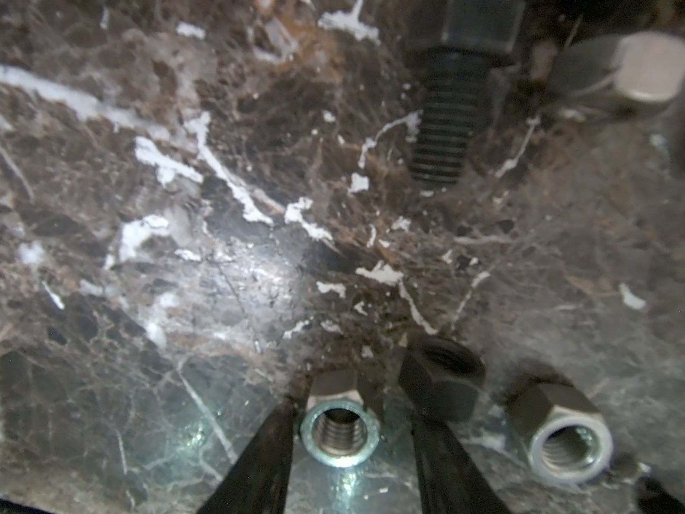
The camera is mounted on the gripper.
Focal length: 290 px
Question: Relative to the hand, does the black nut at (441, 372) fall on the left or right?
Answer: right

Question: Left or right of the claw is the silver nut at (558, 423)?
Answer: right

Question: Using the camera on the wrist, should the hand be nudged up or down to point right at the black nut at (441, 372)?
Answer: up

